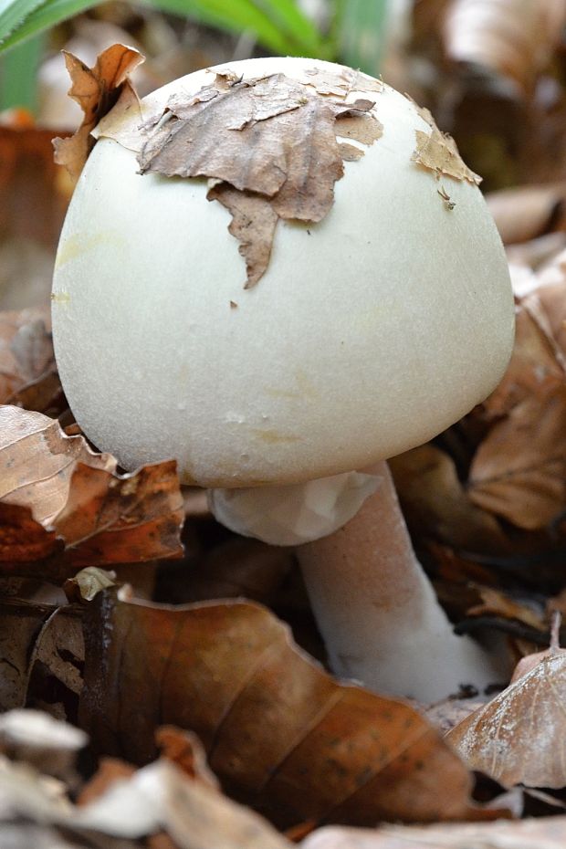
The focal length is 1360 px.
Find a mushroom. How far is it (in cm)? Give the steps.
Position in the image: (295, 327)
Edge pixels: (204, 71), (418, 697)
Size in pixels = √((418 − 204)² + (697 − 71)²) = 662 px
Real size ≈ 8.2 cm
Depth = focal length × real size / size in pixels = 1360 × 8.2 / 662 = 16.8 cm
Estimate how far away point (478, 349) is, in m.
0.17
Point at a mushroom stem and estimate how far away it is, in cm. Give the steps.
Position in the image: (387, 607)
Edge pixels: (340, 529), (442, 697)
Size in pixels = √((442 − 340)² + (697 − 529)²) = 197 px
Real size ≈ 3.2 cm
Depth = focal length × real size / size in pixels = 1360 × 3.2 / 197 = 22.1 cm
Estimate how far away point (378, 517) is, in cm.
21.1
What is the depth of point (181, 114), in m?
0.17
